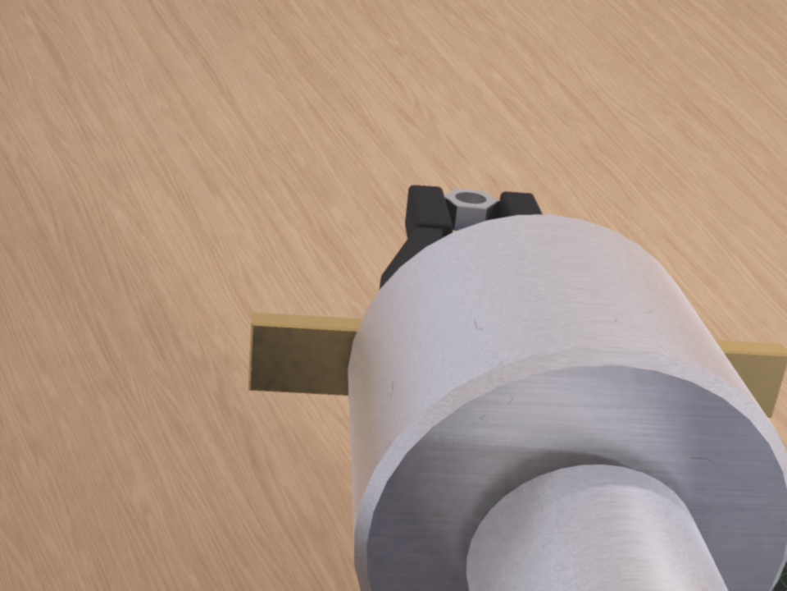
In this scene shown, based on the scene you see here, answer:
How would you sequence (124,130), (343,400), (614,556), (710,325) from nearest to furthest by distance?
(614,556)
(343,400)
(710,325)
(124,130)

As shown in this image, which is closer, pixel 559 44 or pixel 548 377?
pixel 548 377

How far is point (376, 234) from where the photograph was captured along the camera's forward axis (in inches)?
79.46

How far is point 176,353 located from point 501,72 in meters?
0.986

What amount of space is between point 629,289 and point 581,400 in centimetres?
3.2

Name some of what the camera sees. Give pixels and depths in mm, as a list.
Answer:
- nut [470,207]: 337 mm

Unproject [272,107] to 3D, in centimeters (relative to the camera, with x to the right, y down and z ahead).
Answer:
(-24.8, -38.4, 221.5)

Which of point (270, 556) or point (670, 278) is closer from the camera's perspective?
point (670, 278)

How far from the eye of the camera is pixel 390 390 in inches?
7.87

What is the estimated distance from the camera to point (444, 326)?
0.201 metres

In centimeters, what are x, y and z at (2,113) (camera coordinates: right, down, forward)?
(-77.6, -36.1, 214.4)

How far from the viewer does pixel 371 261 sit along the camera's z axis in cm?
197.5

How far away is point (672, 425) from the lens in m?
0.185

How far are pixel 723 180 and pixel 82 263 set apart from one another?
1260mm

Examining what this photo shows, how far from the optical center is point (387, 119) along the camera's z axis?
222.0 centimetres

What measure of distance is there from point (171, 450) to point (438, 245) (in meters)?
1.531

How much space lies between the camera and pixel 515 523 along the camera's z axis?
0.178m

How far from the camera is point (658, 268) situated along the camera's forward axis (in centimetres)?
23.1
